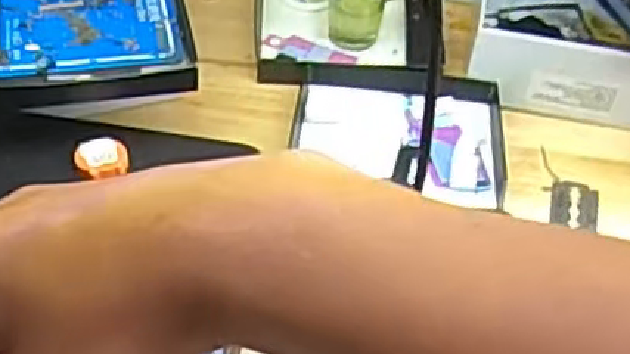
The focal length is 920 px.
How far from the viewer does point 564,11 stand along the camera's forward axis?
55.4 centimetres

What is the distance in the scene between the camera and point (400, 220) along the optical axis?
0.208 metres

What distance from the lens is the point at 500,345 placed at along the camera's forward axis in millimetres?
185

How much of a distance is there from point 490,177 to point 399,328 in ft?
0.885

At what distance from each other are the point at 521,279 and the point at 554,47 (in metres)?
0.306

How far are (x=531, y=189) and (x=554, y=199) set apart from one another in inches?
0.45

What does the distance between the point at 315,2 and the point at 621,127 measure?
0.186m

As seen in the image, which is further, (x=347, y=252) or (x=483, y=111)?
(x=483, y=111)

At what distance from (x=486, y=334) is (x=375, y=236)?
3.3 cm

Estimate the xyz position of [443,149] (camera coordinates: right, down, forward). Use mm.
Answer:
(64, -14, 461)

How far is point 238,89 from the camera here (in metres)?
0.491

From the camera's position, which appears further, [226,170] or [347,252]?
[226,170]

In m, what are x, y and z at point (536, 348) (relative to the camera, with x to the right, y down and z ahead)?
(0.043, 0.034, 0.183)

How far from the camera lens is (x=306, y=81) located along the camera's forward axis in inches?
19.36

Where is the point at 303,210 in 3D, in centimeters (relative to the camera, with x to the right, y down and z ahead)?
(-0.3, 0.8, 21.2)

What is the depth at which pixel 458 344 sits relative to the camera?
0.188m

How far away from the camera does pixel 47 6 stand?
1.451ft

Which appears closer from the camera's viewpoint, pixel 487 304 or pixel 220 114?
pixel 487 304

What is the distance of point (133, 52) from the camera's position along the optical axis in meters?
0.426

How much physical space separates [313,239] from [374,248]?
0.046ft

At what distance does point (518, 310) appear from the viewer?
187 mm

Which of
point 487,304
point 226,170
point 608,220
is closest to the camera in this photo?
point 487,304

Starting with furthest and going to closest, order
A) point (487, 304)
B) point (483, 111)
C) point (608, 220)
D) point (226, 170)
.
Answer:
1. point (483, 111)
2. point (608, 220)
3. point (226, 170)
4. point (487, 304)
